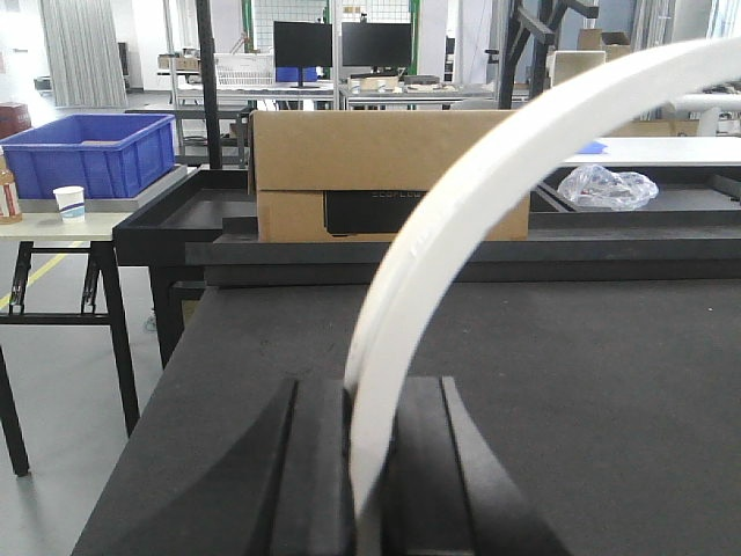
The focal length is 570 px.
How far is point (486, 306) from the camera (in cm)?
89.0
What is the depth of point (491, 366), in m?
0.732
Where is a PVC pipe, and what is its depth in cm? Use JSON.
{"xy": [463, 197], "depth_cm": 8.5}
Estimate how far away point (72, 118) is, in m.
1.735
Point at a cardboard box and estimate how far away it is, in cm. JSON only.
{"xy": [394, 162], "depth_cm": 91.8}
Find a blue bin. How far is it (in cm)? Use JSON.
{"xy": [87, 151], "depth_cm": 142.4}
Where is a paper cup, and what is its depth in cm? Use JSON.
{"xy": [68, 204], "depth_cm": 136.5}
